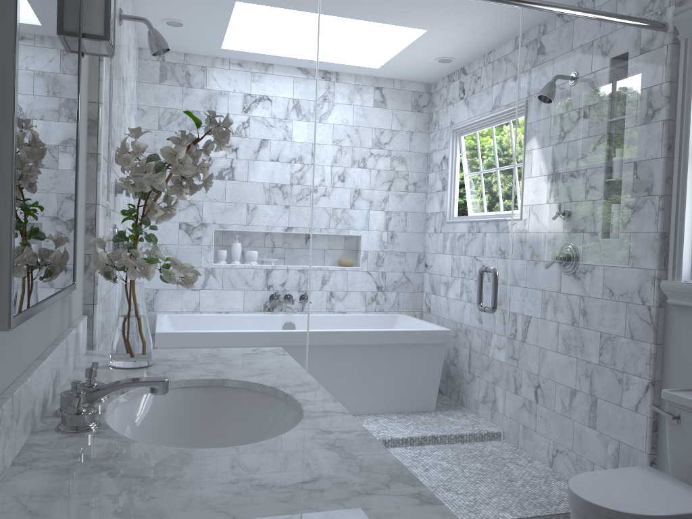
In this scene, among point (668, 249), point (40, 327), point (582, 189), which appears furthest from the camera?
point (582, 189)

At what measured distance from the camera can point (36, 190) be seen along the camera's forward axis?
3.42 feet

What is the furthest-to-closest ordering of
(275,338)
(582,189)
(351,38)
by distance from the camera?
(351,38) → (582,189) → (275,338)

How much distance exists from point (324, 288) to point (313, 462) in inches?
202

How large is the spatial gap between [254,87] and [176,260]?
568 centimetres

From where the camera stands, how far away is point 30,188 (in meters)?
1.00

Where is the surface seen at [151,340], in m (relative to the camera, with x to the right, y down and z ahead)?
(-0.55, 0.23, 1.69)

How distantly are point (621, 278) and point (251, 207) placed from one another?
366 cm

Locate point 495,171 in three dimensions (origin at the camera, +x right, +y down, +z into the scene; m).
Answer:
(1.59, -0.94, 6.37)

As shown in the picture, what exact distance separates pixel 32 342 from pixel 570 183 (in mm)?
5366

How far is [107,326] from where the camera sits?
14.5ft

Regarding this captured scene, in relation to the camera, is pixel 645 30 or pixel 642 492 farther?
pixel 645 30

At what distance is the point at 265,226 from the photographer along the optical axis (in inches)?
248

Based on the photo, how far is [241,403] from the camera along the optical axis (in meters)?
1.53

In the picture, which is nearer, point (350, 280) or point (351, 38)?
point (350, 280)

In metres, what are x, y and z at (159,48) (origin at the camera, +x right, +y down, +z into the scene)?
(-1.72, -1.94, 5.51)

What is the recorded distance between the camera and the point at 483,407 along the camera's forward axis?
212 inches

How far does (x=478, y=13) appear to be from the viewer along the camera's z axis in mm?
6424

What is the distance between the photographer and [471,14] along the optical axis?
21.1 ft

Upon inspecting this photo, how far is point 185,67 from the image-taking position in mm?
6905

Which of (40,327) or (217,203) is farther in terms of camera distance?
(217,203)

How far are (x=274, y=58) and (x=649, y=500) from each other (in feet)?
20.3

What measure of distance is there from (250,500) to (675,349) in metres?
2.29
